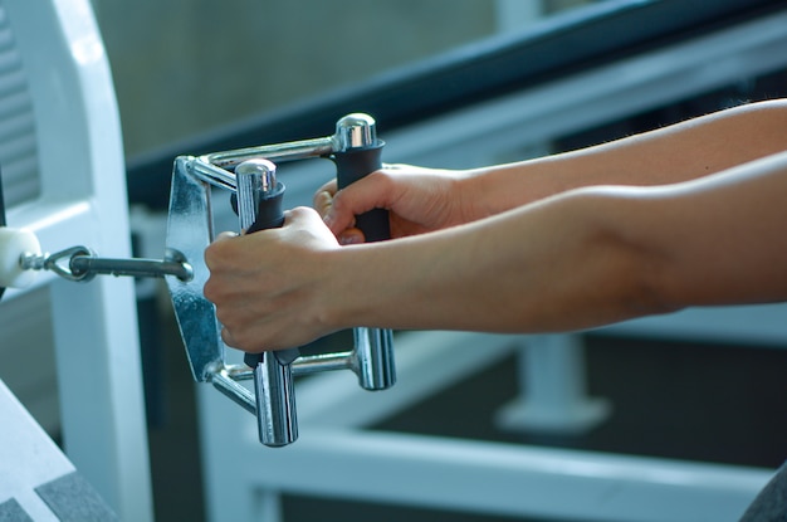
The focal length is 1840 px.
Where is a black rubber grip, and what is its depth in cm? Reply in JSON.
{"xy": [265, 223], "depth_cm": 125.6}
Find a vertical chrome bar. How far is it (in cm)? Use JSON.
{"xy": [265, 362], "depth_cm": 127.7}
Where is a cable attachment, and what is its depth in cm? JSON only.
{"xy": [106, 266], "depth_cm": 138.8}
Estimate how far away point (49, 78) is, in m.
1.517
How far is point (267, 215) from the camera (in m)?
1.254
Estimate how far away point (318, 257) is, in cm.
122.6
